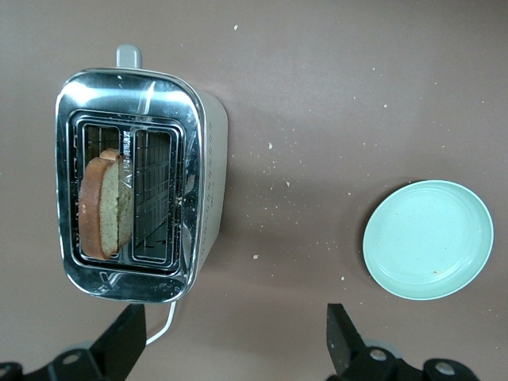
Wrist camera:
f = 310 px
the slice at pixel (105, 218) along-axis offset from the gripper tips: 12.2 centimetres.
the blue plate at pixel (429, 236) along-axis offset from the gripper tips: 32.8 centimetres.
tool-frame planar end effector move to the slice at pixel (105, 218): Left by 13.0 centimetres, then up by 2.9 centimetres.
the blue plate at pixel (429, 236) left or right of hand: Right.
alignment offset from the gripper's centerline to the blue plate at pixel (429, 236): Right by 28.9 centimetres, then down by 3.5 centimetres.
